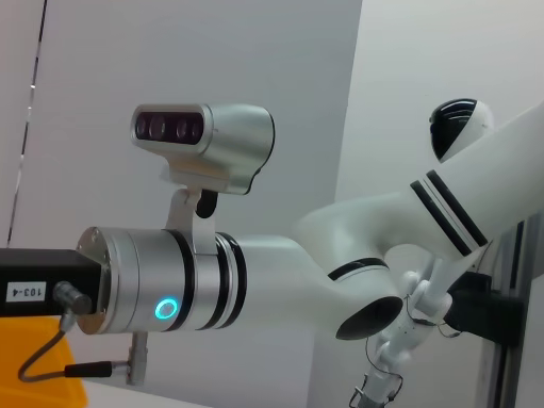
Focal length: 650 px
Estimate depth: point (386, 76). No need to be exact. around 236 centimetres
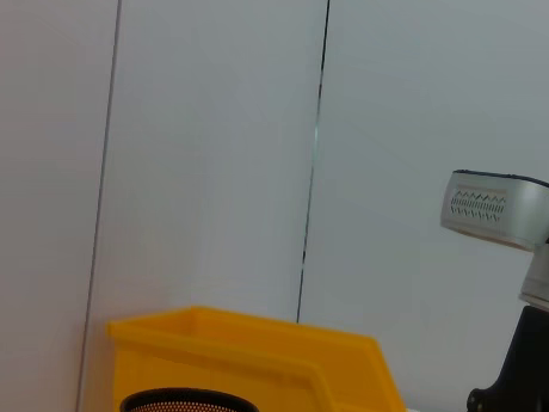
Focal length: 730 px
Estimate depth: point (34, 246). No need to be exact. around 56 centimetres
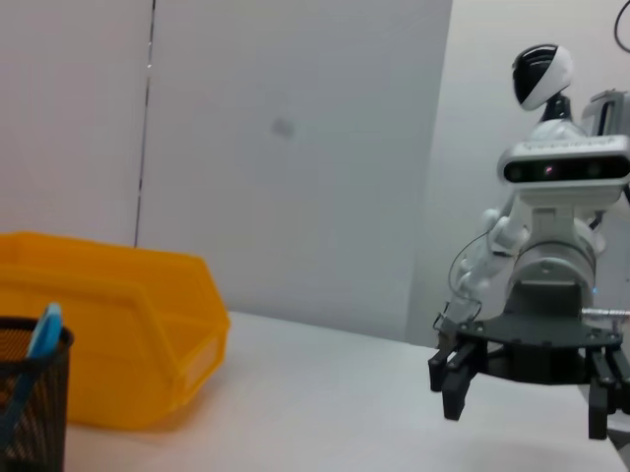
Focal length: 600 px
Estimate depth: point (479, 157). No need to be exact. around 234 centimetres
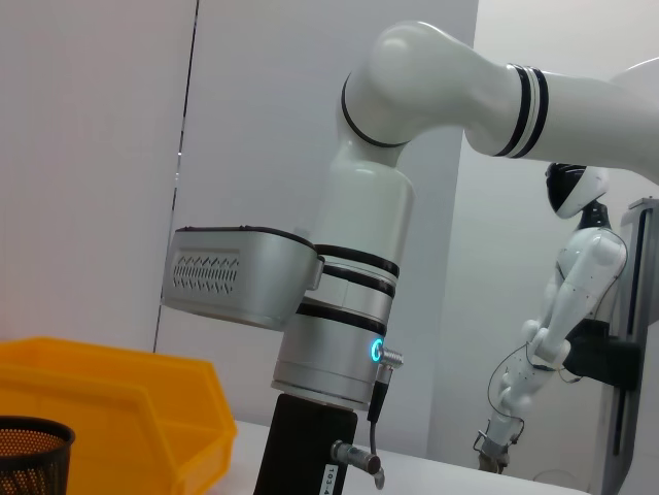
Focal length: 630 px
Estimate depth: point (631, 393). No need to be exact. around 186 centimetres
